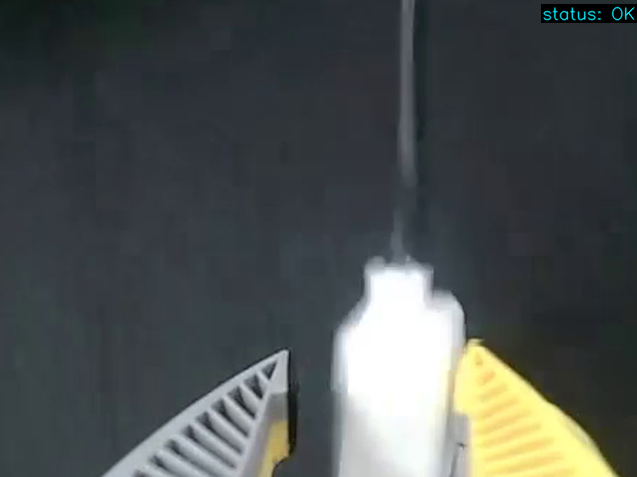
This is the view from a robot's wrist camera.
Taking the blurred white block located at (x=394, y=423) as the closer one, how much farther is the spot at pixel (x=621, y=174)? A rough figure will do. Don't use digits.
Two inches.

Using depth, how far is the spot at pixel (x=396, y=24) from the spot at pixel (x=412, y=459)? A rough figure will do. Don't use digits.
Five inches.

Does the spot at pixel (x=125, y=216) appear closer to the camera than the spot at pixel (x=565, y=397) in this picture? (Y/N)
N.

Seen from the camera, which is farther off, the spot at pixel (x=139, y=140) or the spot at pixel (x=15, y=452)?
The spot at pixel (x=139, y=140).

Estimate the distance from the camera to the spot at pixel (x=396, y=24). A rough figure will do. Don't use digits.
Eight inches.

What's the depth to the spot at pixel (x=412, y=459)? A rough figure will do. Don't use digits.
Four inches.

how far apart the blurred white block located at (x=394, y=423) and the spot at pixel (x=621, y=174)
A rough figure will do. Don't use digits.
Four inches.

